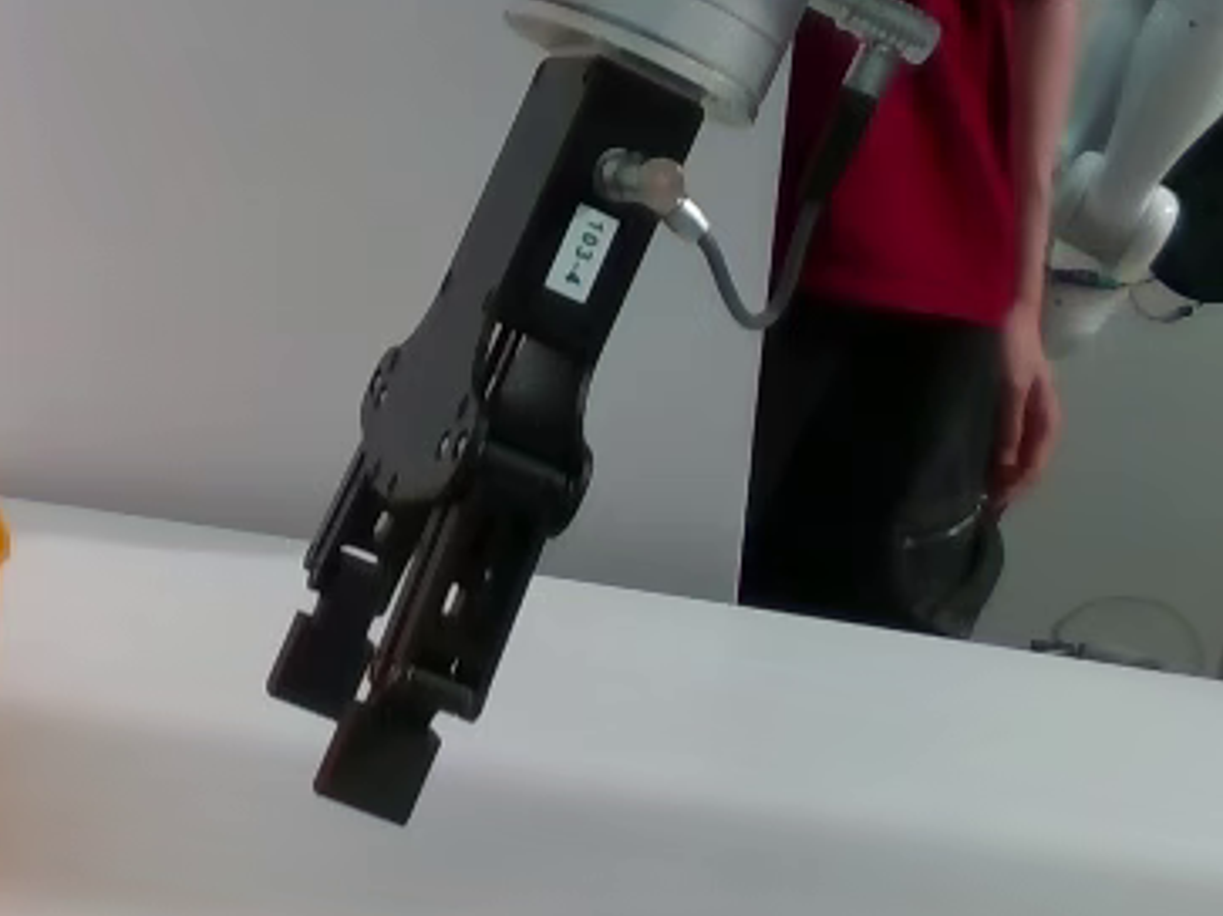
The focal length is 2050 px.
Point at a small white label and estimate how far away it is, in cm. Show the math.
Pixel: (584, 254)
Edges: (566, 294), (600, 213)
Size in the image = sqrt((600 - 566)^2 + (294 - 213)^2) = 88 px
Actual size: about 1.9 cm
Distance = focal length * actual size / size in the image = 2050 * 1.9 / 88 = 44.3 cm
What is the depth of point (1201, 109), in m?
1.86
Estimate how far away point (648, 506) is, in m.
0.83
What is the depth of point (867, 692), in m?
0.70
